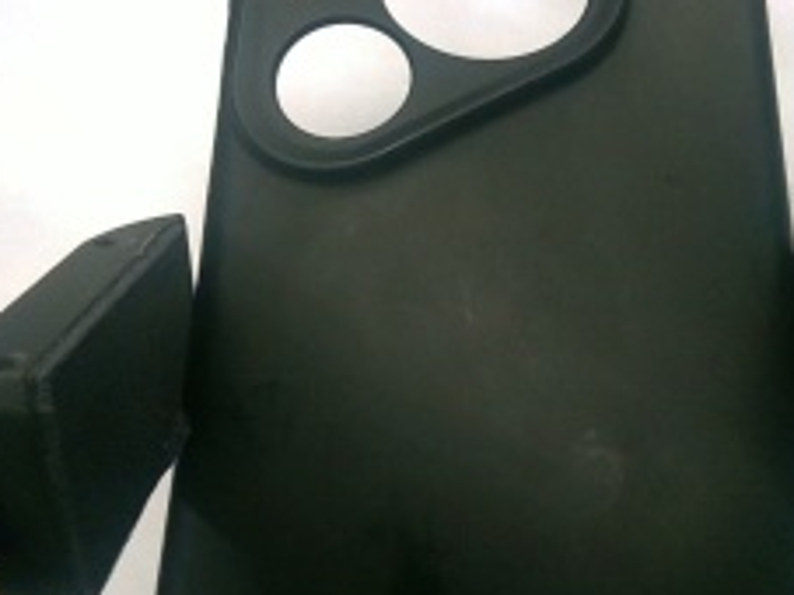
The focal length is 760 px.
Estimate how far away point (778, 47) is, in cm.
16.6
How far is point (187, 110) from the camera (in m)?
0.192
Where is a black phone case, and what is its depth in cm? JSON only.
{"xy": [498, 502], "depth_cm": 8.4}
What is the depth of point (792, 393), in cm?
8.9
